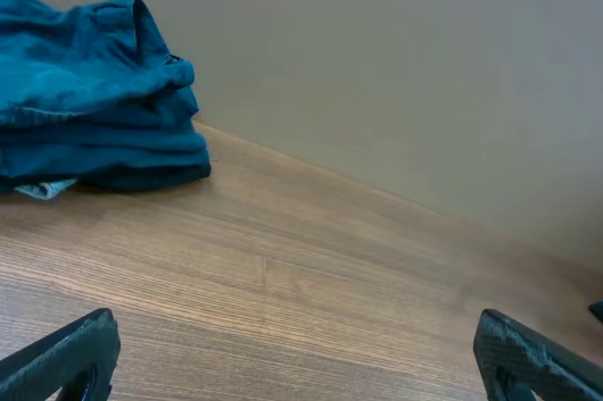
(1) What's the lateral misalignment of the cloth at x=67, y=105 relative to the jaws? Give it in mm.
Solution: Left: 179 millimeters
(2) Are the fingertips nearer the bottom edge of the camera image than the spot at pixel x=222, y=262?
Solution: Yes
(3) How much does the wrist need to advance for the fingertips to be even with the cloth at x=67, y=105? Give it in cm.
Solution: 21.5 centimeters
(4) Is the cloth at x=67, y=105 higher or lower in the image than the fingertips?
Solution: Higher
